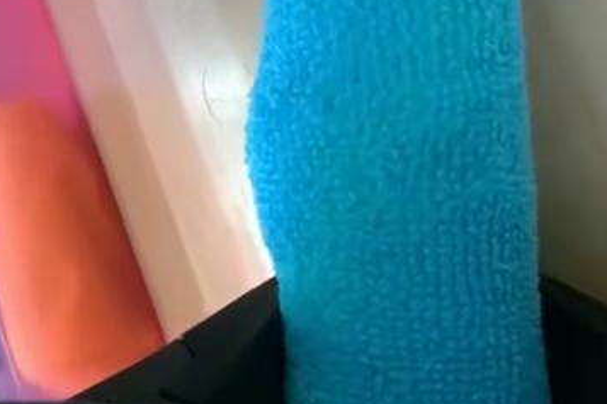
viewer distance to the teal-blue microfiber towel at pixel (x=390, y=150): 8.3 centimetres.
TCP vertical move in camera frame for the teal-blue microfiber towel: Up.
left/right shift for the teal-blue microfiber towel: Left by 0.7 centimetres.
